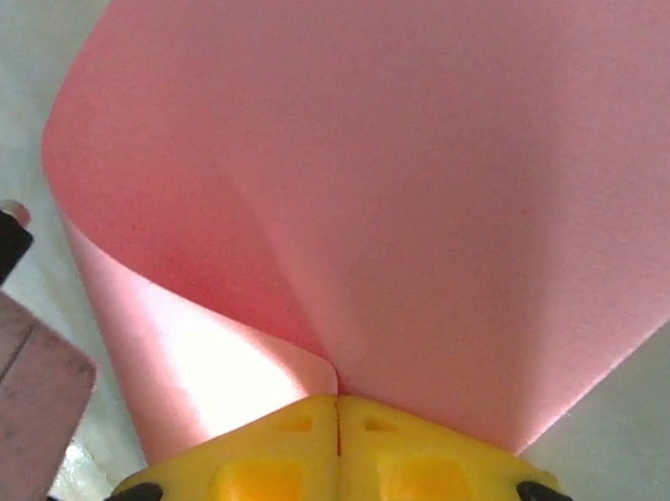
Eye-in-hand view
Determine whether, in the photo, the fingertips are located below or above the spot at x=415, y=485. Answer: Above.
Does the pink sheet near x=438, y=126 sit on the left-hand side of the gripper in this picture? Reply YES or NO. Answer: NO.
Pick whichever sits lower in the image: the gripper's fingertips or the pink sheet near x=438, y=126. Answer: The gripper's fingertips.
